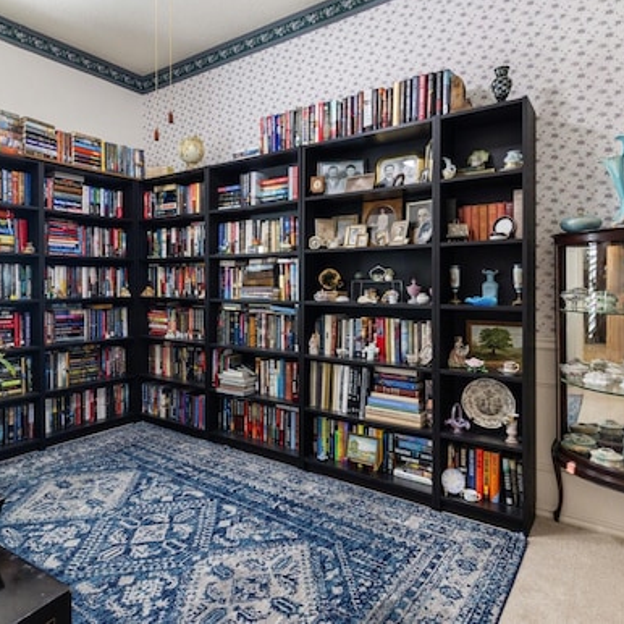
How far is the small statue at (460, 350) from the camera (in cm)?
253.7
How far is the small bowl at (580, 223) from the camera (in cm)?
216.0
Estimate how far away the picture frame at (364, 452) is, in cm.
280.2
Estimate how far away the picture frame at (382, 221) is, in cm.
287.9
